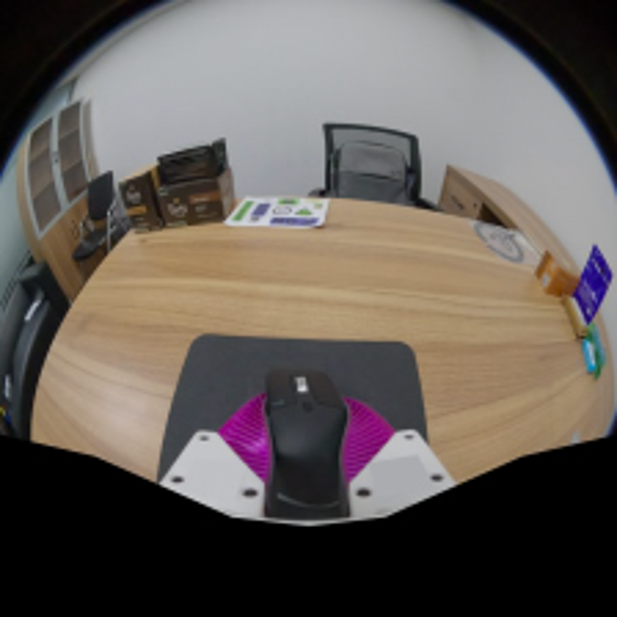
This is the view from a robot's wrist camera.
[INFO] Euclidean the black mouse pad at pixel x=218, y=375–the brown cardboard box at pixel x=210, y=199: 35.0 centimetres
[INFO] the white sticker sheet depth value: 47.3 centimetres
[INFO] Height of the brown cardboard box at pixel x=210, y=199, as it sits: 9.3 centimetres
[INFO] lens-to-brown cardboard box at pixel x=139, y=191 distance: 36.7 centimetres
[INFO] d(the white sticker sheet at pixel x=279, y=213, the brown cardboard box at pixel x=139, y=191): 32.1 centimetres
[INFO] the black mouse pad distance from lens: 23.7 centimetres
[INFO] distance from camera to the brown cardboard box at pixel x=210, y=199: 41.4 centimetres
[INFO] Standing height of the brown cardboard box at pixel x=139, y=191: 14.5 centimetres
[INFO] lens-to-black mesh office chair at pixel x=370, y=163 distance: 76.9 centimetres
